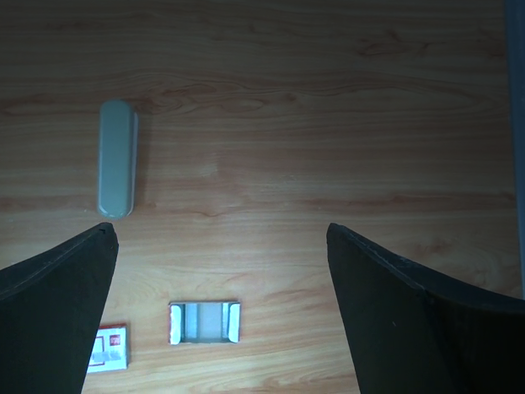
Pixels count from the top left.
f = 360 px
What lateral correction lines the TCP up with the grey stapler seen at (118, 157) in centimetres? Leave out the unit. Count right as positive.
-8.5
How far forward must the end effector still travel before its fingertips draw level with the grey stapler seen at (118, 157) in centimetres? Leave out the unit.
14.0
